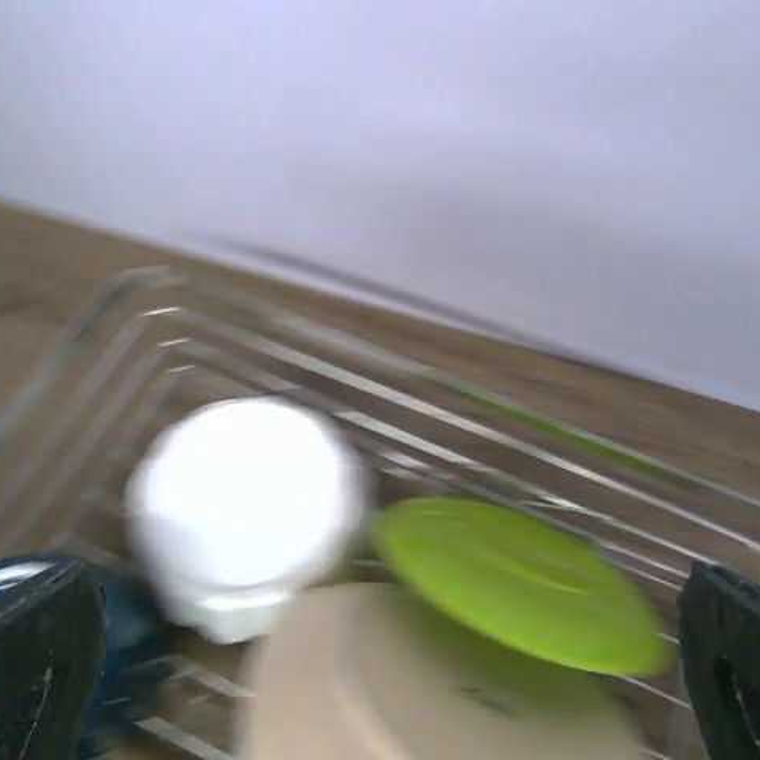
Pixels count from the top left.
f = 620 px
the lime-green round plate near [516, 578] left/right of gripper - Right
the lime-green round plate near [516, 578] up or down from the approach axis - Down
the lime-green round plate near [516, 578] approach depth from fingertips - 15 cm
